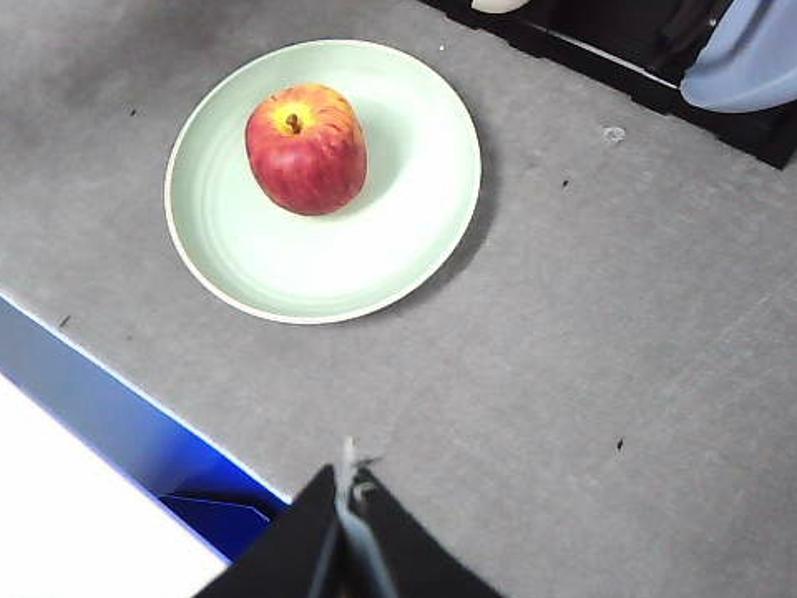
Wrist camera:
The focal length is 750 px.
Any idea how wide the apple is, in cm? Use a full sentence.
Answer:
Edge to edge, the apple spans 6.8 cm.
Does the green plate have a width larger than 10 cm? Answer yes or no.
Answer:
Yes.
